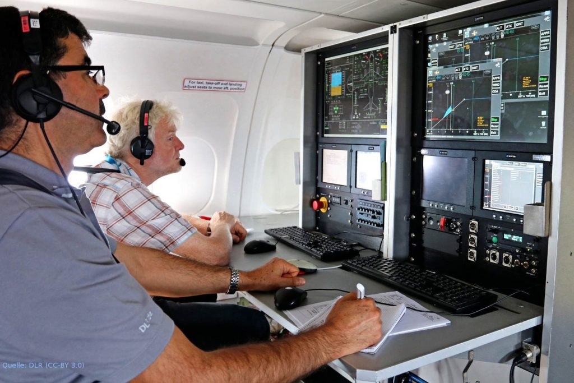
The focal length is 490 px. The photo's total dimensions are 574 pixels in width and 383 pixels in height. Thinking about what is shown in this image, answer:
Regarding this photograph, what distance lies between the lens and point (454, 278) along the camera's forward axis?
195 cm

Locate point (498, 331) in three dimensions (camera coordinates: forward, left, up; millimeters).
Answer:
(1492, -649, -429)

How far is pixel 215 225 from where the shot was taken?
2688 millimetres

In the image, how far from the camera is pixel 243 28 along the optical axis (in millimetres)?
3170

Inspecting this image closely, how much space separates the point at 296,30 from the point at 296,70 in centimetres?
66

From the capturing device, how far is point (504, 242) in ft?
5.88

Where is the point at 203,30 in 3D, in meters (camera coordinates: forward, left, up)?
(3.12, 0.54, 1.04)

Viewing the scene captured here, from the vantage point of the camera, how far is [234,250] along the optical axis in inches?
101

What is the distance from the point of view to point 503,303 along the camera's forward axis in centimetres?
170

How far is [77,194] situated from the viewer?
1.29 meters

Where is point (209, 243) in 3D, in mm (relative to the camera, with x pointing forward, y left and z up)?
(2273, 364, -244)

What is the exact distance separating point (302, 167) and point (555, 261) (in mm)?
1606

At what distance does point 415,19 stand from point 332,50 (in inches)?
29.5

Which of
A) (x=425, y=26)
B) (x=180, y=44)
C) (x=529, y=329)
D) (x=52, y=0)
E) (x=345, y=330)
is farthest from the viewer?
(x=180, y=44)

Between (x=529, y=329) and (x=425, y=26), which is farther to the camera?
(x=425, y=26)

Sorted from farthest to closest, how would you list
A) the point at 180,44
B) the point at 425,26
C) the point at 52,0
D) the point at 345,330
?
the point at 180,44
the point at 52,0
the point at 425,26
the point at 345,330

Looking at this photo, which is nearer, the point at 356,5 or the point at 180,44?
the point at 356,5

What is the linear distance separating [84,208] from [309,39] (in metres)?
2.56

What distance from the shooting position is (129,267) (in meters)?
1.85

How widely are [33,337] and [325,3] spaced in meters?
2.06

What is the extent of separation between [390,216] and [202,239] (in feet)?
2.88

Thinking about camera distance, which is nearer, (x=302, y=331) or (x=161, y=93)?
(x=302, y=331)

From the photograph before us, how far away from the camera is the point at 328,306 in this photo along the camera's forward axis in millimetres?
1654
